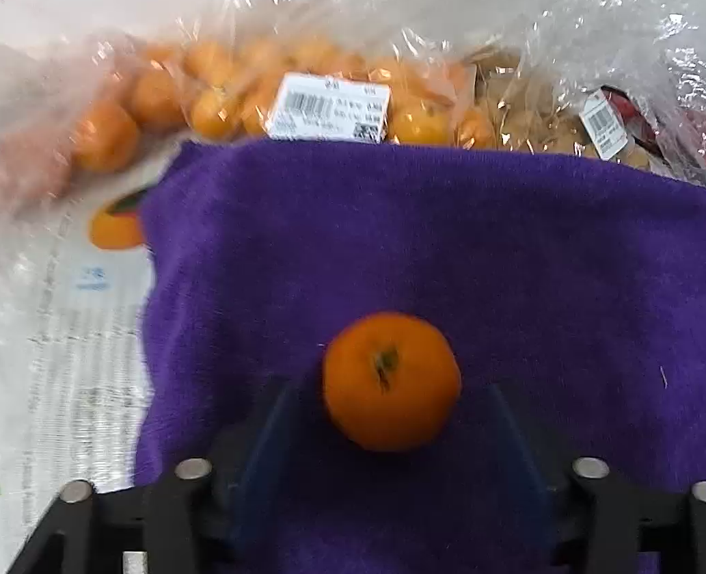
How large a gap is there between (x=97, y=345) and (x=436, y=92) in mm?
196

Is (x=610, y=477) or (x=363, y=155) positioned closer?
(x=610, y=477)

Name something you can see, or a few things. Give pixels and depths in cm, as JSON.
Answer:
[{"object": "round mandarin", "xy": [391, 381], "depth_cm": 11.1}, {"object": "purple towel", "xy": [467, 250], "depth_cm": 17.3}, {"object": "printed sheet", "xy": [78, 351], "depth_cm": 14.6}]

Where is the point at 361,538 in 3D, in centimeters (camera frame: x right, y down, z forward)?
(0.1, 8.0, 11.6)

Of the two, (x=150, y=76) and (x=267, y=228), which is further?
(x=150, y=76)

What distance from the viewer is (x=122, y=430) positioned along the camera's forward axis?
132 mm

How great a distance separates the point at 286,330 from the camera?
14.4cm

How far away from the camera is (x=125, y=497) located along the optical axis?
6.9 centimetres

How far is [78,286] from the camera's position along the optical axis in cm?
16.0

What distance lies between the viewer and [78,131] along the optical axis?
0.557ft

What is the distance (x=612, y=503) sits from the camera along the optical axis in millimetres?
58

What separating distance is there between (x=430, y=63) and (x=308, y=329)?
15.5 cm

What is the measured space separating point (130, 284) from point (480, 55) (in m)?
0.222

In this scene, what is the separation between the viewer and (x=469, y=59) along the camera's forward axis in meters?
0.210

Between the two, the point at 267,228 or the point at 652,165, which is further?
the point at 652,165

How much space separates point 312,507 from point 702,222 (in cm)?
25.0

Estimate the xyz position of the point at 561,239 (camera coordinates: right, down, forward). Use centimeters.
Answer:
(9.9, -2.3, 18.1)

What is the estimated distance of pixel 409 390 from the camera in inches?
4.35
